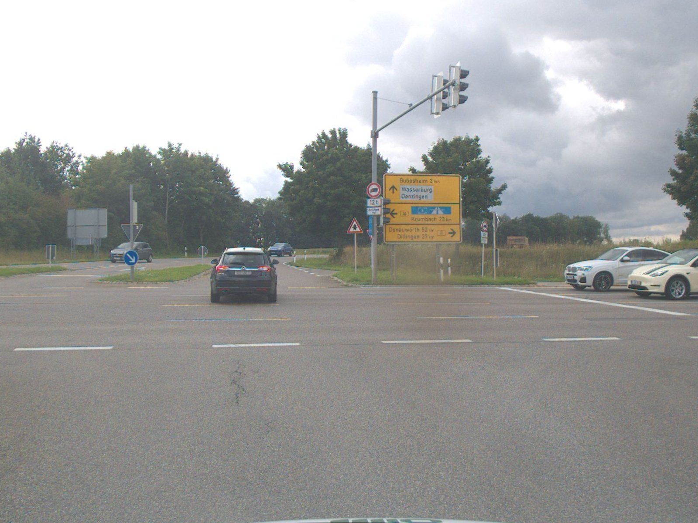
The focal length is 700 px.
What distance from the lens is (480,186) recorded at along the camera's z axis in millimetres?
45246

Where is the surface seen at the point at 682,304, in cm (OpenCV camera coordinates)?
(924, 113, 1950)

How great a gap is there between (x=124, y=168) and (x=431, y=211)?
141ft

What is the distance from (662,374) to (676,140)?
37.6 meters

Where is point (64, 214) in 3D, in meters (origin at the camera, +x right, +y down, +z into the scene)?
(-23.88, -3.76, 59.14)

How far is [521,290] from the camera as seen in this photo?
25.1m

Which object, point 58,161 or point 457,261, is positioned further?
point 58,161

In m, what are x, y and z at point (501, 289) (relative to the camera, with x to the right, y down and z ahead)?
(5.49, 0.96, 25.30)

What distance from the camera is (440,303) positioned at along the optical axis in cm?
1920

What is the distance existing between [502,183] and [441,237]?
1945 centimetres

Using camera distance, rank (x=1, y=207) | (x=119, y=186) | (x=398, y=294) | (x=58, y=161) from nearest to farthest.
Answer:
1. (x=398, y=294)
2. (x=1, y=207)
3. (x=119, y=186)
4. (x=58, y=161)

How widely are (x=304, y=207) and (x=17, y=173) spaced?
27425mm

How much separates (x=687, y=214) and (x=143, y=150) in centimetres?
5822

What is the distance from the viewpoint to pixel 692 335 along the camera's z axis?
13.1m

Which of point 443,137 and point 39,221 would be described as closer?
point 443,137

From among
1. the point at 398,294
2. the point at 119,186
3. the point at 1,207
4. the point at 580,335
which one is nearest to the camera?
the point at 580,335

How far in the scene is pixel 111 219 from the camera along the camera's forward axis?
69.2 metres

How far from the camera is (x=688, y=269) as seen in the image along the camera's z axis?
73.9ft

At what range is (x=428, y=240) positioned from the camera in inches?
1182

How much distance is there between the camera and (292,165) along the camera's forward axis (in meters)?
61.1

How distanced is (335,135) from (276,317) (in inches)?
1817

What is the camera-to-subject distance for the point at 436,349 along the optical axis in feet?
36.1
